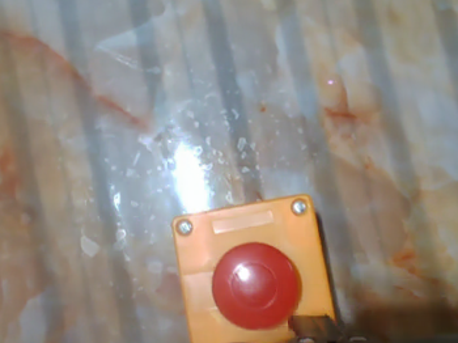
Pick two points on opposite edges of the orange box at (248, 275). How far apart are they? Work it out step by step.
Physical span: about 7.1 cm
Endpoints: (182, 288), (324, 262)
Span in the image = sqrt((324 - 182)^2 + (288 - 262)^2) = 144 px
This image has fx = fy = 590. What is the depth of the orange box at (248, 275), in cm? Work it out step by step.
Distance from the camera = focal length * physical span / span in the image = 590 * 7.1 / 144 = 29.1 cm
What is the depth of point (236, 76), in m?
0.366
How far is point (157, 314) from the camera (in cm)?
35.8
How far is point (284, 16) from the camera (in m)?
0.367
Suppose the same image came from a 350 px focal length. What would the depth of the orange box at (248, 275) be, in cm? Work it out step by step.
Distance from the camera = focal length * physical span / span in the image = 350 * 7.1 / 144 = 17.3 cm
